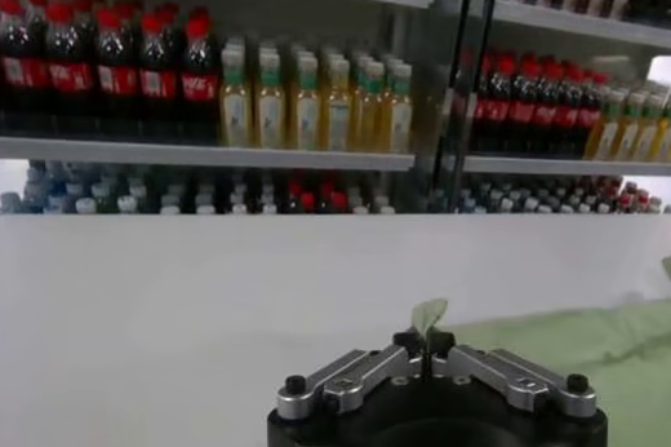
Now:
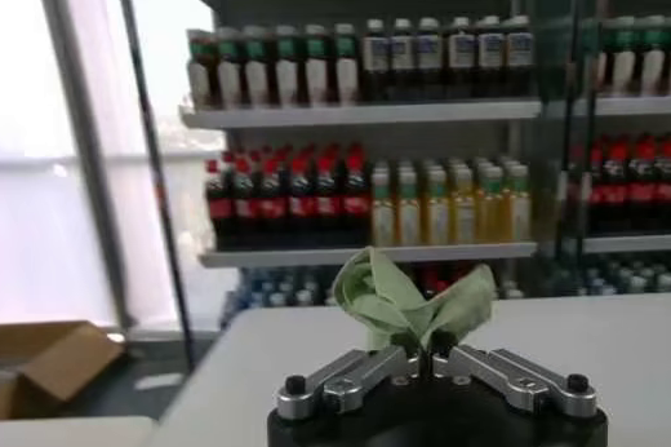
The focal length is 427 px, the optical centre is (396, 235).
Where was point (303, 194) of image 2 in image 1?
[119, 63]
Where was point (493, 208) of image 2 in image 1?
[371, 112]
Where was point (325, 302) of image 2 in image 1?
[161, 212]
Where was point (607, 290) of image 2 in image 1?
[478, 210]
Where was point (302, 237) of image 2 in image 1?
[121, 124]
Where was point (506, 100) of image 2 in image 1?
out of view
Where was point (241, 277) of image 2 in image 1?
[33, 173]
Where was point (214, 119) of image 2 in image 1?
out of view
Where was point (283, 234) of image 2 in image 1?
[90, 118]
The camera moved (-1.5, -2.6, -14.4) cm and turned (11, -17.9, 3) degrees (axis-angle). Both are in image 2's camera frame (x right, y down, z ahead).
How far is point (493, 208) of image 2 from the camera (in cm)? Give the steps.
Same point in image 1: (371, 112)
Lens distortion: small
With the camera's turn undone = (371, 112) rotated by (-11, 17.9, -3) degrees = (501, 193)
Shift in y = 193 − 208 = -15 px
Pixels from centre = 193 − 235 = -42 px
Depth = (focal length × move down − pixels from centre × move ahead) ÷ shift = (427 × (-2.6) − (-42) × (-14.4)) ÷ (-15) = (-1110.2 − 604.8) ÷ (-15) = -1715 ÷ (-15) = 114.3 cm
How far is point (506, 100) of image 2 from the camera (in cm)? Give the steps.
Same point in image 1: out of view, so can't triangulate
Estimated depth ≈ 106.9 cm
